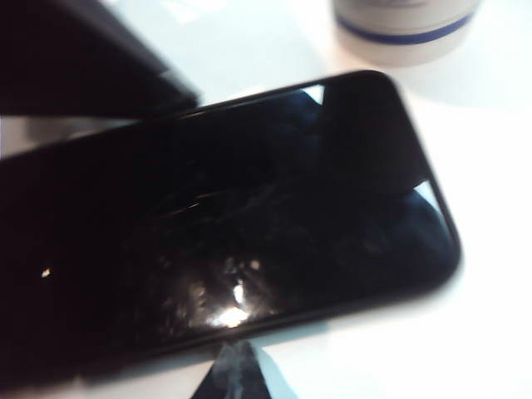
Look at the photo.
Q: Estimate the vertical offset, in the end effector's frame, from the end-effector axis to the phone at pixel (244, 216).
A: 0.018 m up in the tool frame.
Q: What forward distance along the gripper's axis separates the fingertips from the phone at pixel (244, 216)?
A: 0.031 m.
